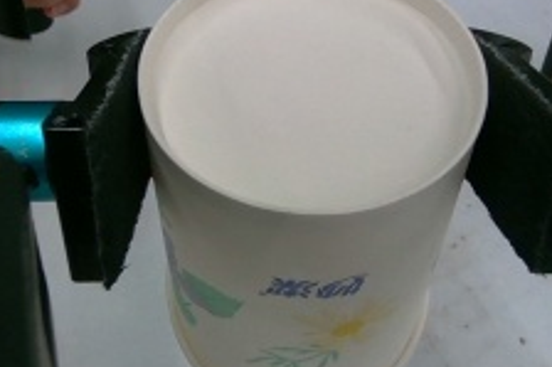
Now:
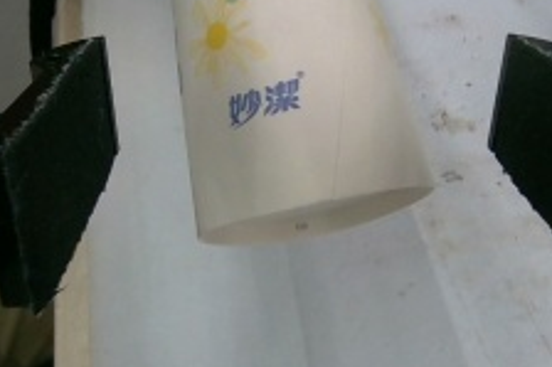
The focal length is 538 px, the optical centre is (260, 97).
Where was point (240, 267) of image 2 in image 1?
[157, 341]
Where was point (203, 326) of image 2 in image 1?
out of view
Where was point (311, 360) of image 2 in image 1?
out of view
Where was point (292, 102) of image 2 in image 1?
moved
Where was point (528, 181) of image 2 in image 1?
on the gripper
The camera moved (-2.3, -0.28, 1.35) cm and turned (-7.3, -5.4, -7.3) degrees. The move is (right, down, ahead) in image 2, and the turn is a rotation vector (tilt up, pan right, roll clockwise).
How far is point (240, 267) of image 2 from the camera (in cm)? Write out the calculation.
Match in image 1: (157, 341)
Lens distortion: small
Corrected for the turn = (157, 341) rotated by (7.3, 5.4, 7.3) degrees = (188, 249)
Disparity in x = 188 - 240 = -52 px
Pixels from centre = 188 - 260 = -72 px
Depth = (focal length * move right - pixels from centre * move ahead) / disparity = (538 * (-2.3) - (-72) * 1.35) / (-52) = (-1237.4 - (-97.2)) / (-52) = -1140.2 / (-52) = 21.9 cm
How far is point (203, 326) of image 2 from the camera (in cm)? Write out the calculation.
Match in image 1: out of view, so can't triangulate
Depth by eye: about 20.3 cm
